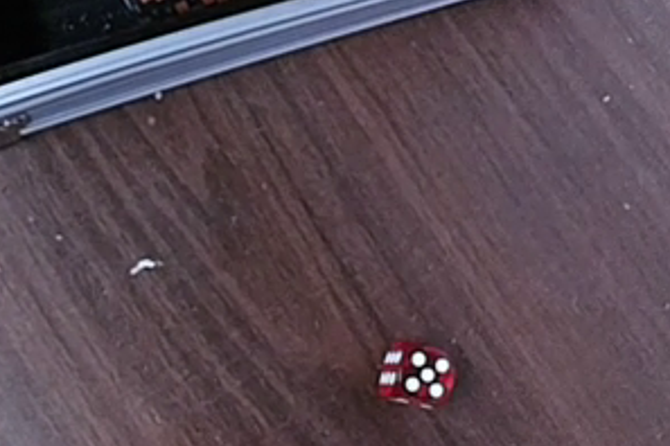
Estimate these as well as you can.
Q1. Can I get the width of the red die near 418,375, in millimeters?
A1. 20 millimeters

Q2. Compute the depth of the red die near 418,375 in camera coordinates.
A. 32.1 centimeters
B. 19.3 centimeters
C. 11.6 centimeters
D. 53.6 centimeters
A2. B

